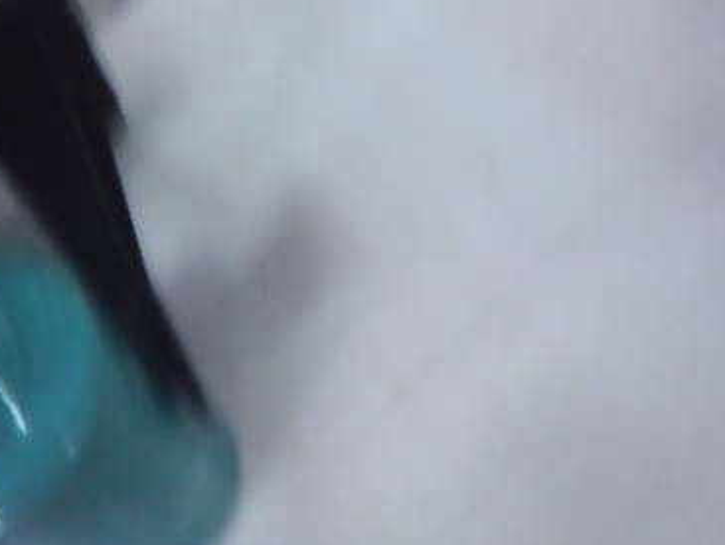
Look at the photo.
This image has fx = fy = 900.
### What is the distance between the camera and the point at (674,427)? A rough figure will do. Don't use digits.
nineteen centimetres

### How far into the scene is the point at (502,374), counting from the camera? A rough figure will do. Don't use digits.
twenty-one centimetres

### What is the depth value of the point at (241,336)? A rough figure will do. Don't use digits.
twenty-two centimetres

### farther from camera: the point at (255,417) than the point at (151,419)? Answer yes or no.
yes

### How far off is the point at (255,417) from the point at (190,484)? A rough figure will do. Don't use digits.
three centimetres

